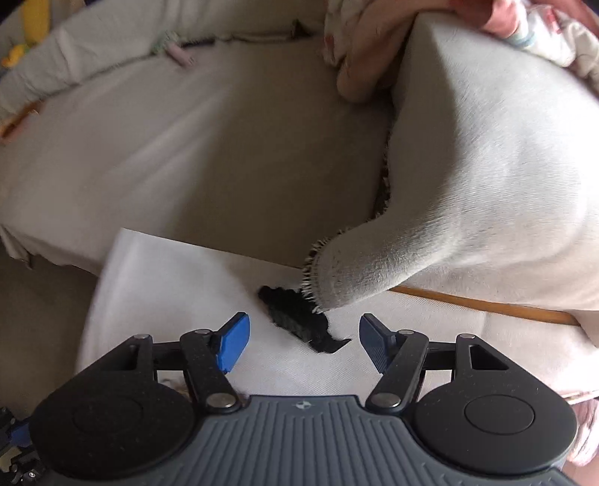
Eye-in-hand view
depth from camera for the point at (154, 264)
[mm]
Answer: Close to 235 mm.
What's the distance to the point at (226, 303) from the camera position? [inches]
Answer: Its depth is about 8.5 in.
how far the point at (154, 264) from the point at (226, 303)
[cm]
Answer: I'd say 8.4 cm.
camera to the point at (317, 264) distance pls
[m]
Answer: Around 0.158 m.
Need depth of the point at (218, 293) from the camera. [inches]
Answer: Its depth is about 8.6 in.
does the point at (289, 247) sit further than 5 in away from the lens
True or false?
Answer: true
